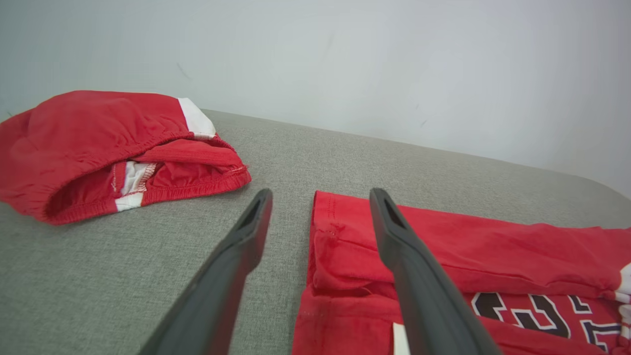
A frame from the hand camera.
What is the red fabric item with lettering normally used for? Wearing as clothing
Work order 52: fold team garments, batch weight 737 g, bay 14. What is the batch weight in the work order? The batch weight is 737 g.
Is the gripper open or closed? The gripper is open, with a gap between its two fingers.
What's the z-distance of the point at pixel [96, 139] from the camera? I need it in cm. From where the picture was taken, the point at pixel [96, 139] is about 20.6 cm away.
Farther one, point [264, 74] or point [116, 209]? Of point [264, 74] and point [116, 209], the more distant from the viewpoint is point [264, 74].
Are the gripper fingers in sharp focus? No, the dark gripper fingers look blurry.
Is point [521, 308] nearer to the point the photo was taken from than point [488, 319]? nope
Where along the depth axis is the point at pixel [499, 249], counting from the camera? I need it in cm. The z-distance from the camera to the point at pixel [499, 249] is 20.4 cm.
